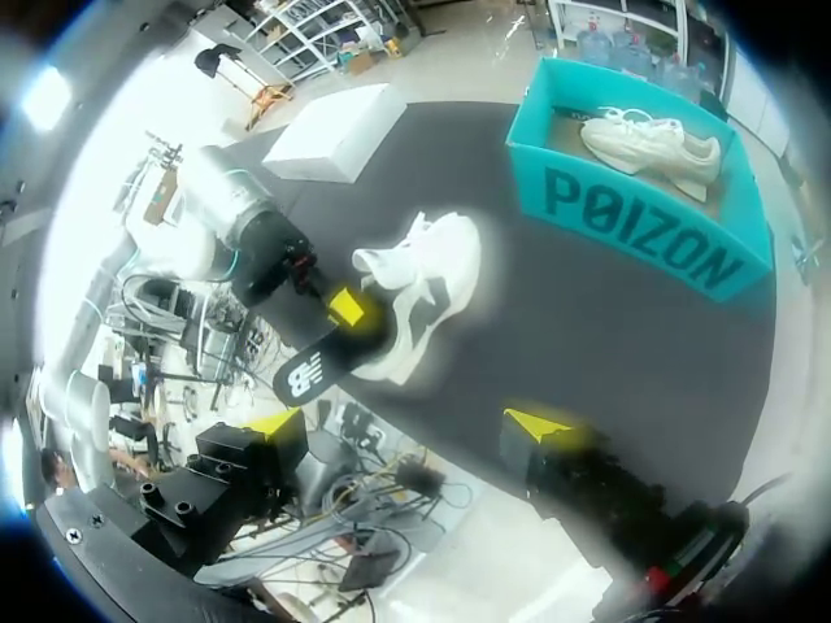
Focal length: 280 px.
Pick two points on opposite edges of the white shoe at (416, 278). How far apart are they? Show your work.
Real size ≈ 21.7 cm
Endpoints: (416, 218), (418, 364)
Apparent size = √((418 − 416)² + (364 − 218)²) = 146 px
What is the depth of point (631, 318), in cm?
29.6
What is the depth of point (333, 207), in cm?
60.4
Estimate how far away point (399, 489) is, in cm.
99.9
